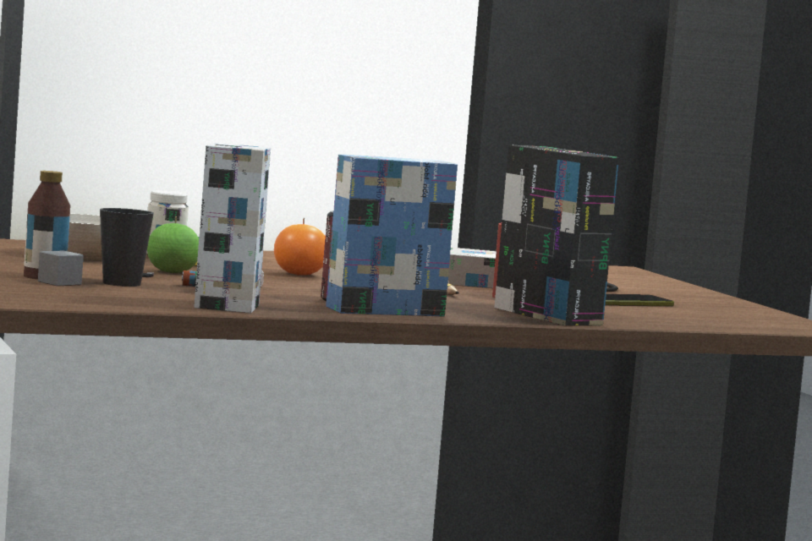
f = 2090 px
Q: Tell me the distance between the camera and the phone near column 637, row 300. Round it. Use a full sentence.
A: In this image, the depth of the phone near column 637, row 300 is roughly 10ft.
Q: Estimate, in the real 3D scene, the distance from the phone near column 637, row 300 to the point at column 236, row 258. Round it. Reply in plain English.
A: Straight-line distance, the phone near column 637, row 300 to the point at column 236, row 258: 2ft.
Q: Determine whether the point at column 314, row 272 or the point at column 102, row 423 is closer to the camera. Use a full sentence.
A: In the comparison between the point at column 314, row 272 and the point at column 102, row 423, the closer to the camera is the point at column 314, row 272.
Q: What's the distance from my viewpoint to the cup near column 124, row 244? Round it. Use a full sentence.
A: In camera coordinates, the cup near column 124, row 244 has a depth of 9ft.
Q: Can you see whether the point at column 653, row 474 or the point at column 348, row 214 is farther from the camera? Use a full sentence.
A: When the point at column 653, row 474 and the point at column 348, row 214 are compared by camera distance, the farther is the point at column 653, row 474.
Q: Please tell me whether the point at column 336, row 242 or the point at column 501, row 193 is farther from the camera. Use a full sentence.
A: Between the point at column 336, row 242 and the point at column 501, row 193, the one lying at greater depth is the point at column 501, row 193.
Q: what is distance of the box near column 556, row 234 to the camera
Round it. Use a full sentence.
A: Judging by eye, the box near column 556, row 234 is 9ft from the camera.
